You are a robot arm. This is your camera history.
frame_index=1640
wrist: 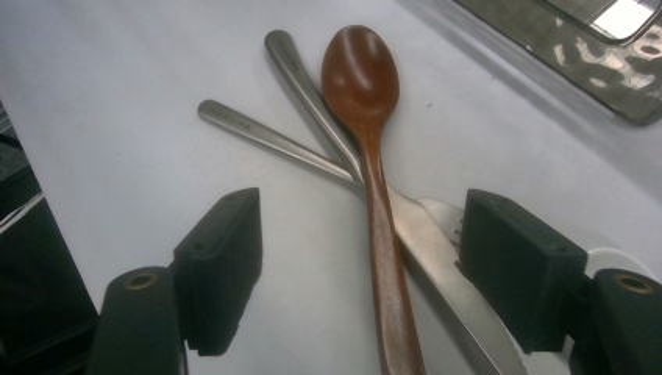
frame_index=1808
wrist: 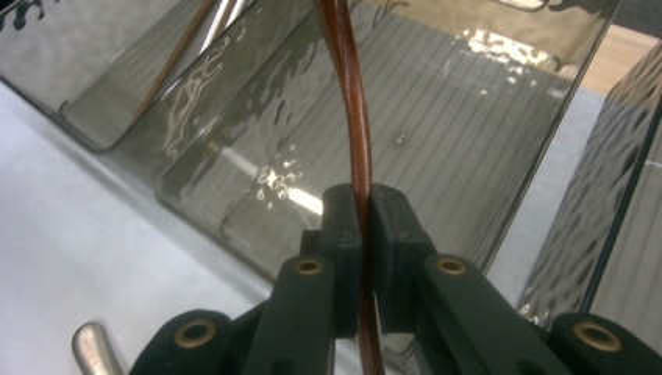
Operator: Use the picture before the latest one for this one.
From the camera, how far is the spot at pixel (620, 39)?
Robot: 15 centimetres
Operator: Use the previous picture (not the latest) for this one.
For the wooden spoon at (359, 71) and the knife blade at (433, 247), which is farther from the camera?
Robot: the wooden spoon
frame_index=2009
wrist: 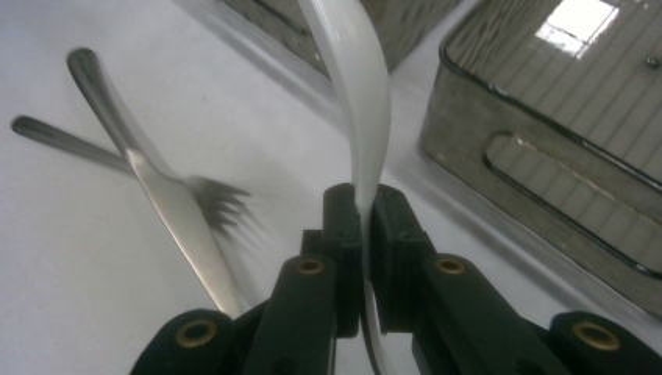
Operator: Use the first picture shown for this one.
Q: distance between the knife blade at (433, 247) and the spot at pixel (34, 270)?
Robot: 26 centimetres
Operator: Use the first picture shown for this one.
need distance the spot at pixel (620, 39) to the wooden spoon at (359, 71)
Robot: 11 centimetres
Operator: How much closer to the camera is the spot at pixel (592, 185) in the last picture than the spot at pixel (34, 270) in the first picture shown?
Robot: 11 centimetres
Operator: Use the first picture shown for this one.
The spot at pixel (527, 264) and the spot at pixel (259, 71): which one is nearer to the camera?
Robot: the spot at pixel (527, 264)
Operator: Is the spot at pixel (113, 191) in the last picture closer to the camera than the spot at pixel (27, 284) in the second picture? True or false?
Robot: true
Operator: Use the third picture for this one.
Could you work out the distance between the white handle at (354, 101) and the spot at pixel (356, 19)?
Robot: 2 centimetres
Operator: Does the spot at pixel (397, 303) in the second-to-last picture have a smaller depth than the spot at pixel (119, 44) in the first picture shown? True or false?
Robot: true
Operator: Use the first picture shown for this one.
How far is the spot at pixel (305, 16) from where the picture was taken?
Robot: 22 centimetres
